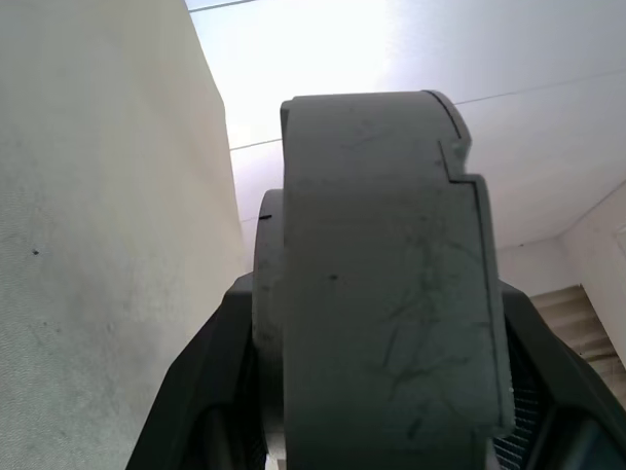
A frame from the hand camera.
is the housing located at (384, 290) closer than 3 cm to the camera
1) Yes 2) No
2

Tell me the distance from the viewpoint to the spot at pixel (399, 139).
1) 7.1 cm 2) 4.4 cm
1

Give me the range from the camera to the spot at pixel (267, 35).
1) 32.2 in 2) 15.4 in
1

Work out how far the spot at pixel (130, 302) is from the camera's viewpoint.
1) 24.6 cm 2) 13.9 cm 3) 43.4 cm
1

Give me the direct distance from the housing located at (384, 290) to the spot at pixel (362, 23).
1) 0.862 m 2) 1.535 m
1

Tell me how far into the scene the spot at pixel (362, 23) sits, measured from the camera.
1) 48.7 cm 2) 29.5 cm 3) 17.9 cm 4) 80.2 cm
4

